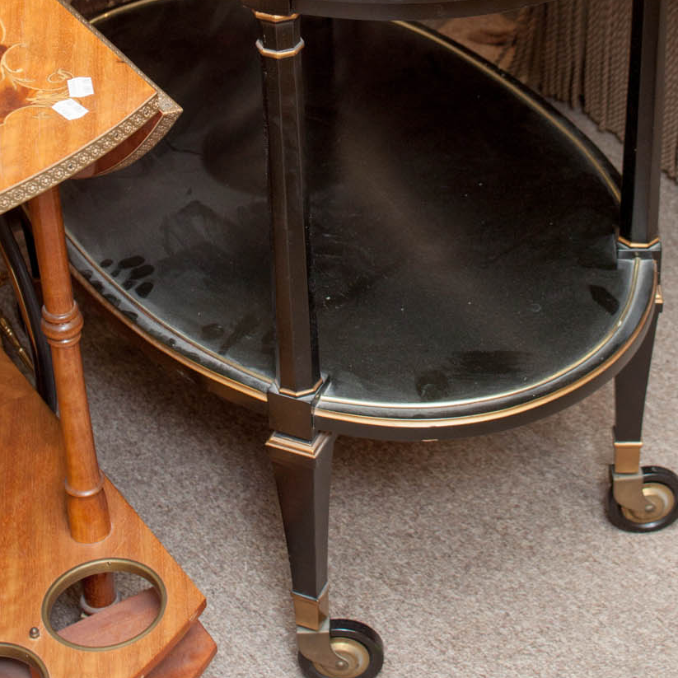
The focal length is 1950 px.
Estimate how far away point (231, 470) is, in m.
1.846
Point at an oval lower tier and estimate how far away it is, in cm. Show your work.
Pixel: (389, 227)
Opposite edges: (68, 184), (652, 319)
Apparent size = √((652 − 68)² + (319 − 184)²) = 599 px
Real size ≈ 54.0 cm
Distance = focal length × real size / apparent size = 1950 × 54.0 / 599 = 175.8 cm
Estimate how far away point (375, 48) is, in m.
1.999
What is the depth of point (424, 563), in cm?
176.7
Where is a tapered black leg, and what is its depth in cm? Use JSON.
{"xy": [299, 376], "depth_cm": 156.8}
